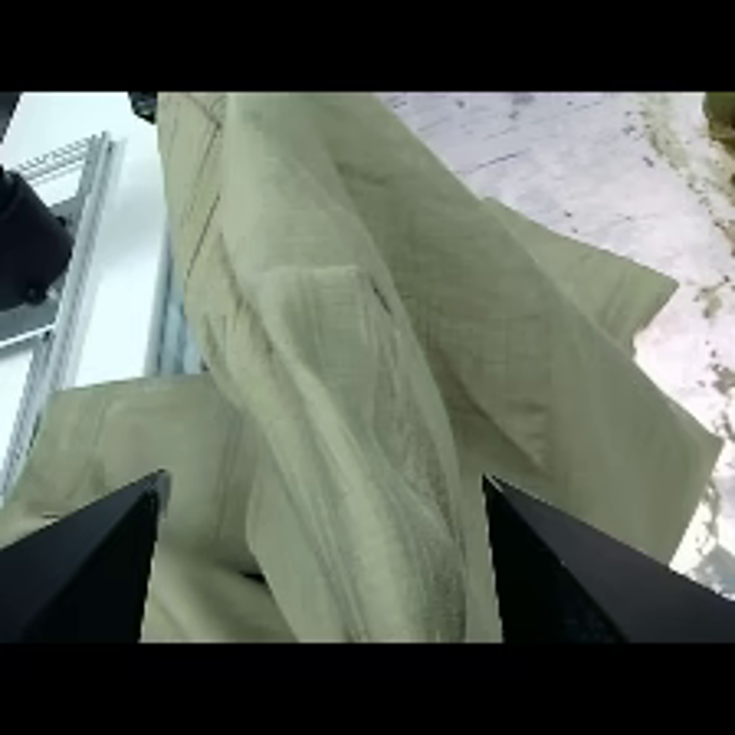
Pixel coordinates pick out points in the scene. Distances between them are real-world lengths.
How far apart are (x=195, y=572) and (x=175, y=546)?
0.036 m

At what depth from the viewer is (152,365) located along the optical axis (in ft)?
1.954

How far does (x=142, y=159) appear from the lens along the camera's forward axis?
0.803 meters

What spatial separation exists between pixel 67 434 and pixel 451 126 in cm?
40.6

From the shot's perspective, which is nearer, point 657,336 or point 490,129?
point 657,336

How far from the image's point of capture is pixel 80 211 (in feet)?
2.507

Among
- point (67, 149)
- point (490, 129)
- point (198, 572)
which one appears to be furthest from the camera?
point (67, 149)

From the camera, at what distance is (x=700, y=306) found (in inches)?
17.45

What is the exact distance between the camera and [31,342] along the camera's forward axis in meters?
0.654

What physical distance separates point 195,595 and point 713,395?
29.9 centimetres

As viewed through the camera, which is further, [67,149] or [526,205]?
[67,149]

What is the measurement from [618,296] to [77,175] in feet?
2.012

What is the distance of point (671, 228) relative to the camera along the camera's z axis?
48.6 cm

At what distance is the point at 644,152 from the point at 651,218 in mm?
69

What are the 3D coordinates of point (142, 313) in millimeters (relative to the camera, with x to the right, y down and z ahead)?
(-148, -80, 637)

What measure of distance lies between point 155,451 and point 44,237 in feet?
0.886

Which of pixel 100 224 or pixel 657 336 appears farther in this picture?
pixel 100 224

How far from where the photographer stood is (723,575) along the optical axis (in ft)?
1.183

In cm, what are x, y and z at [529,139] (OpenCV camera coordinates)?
(16.7, -21.2, 59.4)

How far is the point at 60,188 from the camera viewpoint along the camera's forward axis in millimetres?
824

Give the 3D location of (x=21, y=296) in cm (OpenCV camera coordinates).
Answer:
(-26.5, -9.9, 67.4)

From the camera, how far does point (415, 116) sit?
67.0 cm

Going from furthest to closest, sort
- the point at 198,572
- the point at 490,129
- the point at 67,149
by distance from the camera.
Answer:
the point at 67,149, the point at 490,129, the point at 198,572
